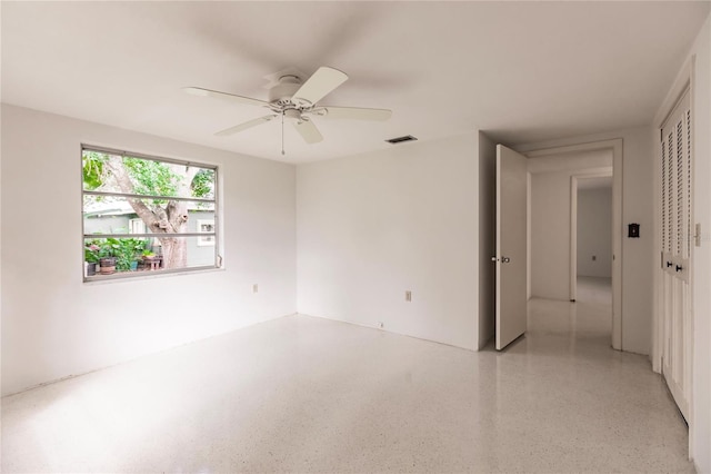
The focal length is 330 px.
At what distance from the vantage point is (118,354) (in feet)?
10.1

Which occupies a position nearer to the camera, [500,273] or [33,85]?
[33,85]

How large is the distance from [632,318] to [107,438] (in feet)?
14.3

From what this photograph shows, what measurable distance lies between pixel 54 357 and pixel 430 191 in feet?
12.1

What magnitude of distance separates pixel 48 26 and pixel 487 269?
12.2ft

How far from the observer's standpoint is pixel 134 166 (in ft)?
11.0

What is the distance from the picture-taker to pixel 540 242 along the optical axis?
593 centimetres

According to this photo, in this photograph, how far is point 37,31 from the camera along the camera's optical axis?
162cm

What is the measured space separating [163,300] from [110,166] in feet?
4.58

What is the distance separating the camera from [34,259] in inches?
103

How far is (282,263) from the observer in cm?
468

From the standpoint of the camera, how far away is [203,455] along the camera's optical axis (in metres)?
1.82

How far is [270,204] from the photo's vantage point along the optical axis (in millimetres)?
4492

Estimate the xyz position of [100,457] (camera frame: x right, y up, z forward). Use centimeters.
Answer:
(-138, -119, 180)

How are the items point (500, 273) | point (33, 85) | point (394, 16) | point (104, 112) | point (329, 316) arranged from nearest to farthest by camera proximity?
1. point (394, 16)
2. point (33, 85)
3. point (104, 112)
4. point (500, 273)
5. point (329, 316)

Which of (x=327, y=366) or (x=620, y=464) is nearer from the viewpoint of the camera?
(x=620, y=464)

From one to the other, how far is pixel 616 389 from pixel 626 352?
1.02 metres

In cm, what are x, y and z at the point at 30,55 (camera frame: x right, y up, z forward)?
(-177, 99, 182)

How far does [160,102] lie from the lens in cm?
251

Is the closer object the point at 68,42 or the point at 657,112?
the point at 68,42

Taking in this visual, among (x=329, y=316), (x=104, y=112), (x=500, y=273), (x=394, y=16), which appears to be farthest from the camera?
(x=329, y=316)

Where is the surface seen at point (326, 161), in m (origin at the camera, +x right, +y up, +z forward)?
(-0.40, 1.02, 4.53)

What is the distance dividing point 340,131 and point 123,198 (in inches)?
87.2
